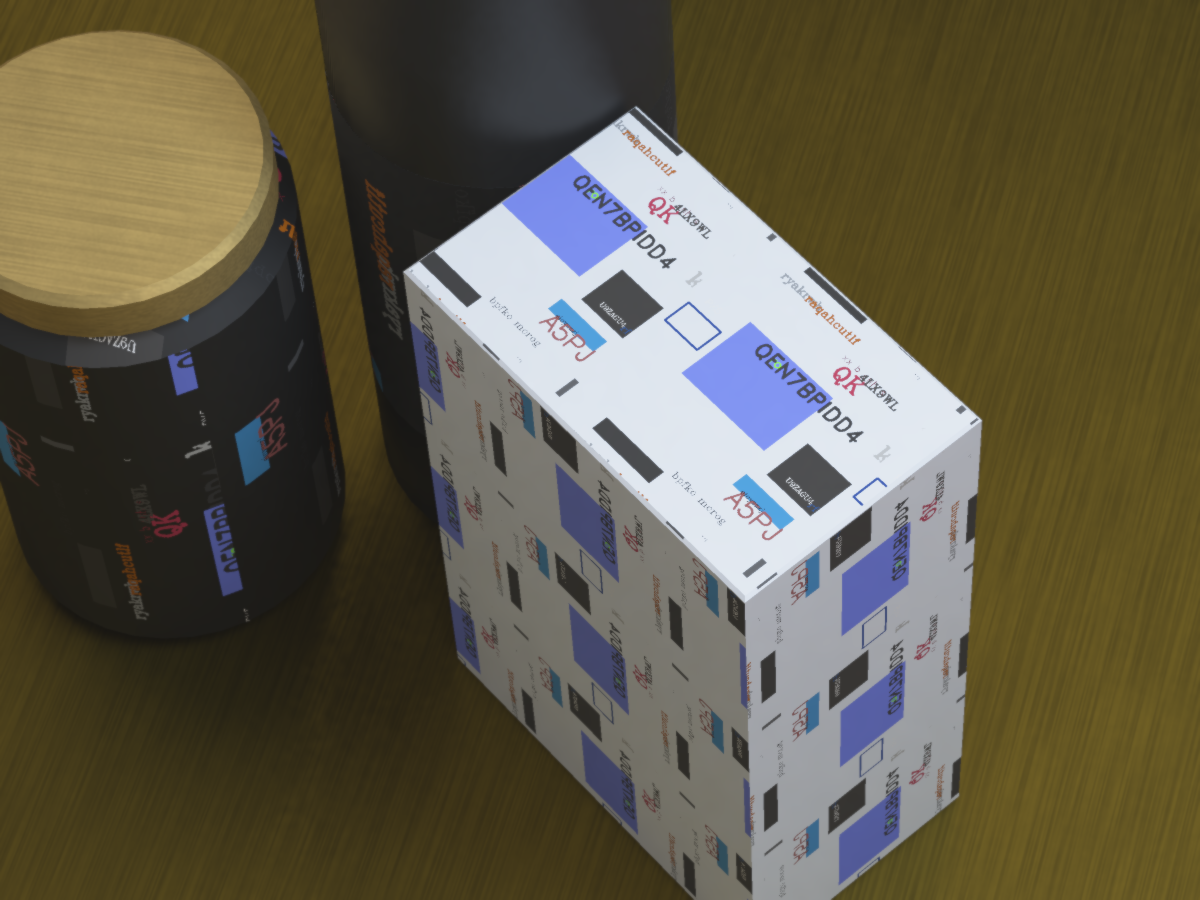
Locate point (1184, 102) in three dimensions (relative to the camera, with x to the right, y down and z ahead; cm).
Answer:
(15.0, -8.9, 109.8)

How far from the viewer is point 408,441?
1.016 meters

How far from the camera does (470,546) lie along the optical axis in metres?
0.957

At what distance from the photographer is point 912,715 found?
3.077 feet

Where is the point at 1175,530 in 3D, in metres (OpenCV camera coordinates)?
(0.139, 0.019, 1.029)

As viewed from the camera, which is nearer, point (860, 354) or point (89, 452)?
point (860, 354)

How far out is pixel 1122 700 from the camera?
100.5cm

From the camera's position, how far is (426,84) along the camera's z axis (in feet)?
2.888

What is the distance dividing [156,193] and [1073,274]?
0.263 m

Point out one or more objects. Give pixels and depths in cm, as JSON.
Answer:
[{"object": "jar", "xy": [157, 340], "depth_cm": 91.9}]

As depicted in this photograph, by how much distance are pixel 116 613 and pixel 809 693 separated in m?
0.201

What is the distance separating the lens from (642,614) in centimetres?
89.0

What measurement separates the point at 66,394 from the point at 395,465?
12.8 centimetres

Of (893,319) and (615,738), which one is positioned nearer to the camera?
(615,738)

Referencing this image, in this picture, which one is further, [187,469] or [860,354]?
[187,469]

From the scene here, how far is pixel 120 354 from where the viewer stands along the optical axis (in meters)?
0.919

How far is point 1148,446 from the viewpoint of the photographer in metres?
1.043

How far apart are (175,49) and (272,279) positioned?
0.185 ft
